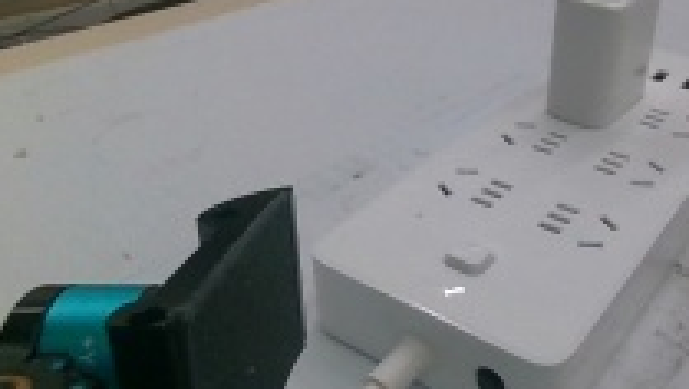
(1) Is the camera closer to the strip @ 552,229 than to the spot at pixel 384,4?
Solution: yes
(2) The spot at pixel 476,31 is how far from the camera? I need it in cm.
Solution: 44 cm from the camera.
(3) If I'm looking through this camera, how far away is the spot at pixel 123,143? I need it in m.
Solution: 0.35 m from the camera.
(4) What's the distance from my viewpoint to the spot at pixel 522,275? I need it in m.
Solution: Its depth is about 0.20 m.
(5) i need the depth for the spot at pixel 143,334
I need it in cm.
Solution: The depth is 8 cm.
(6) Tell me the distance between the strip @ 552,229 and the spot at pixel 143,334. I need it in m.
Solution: Best guess: 0.17 m.
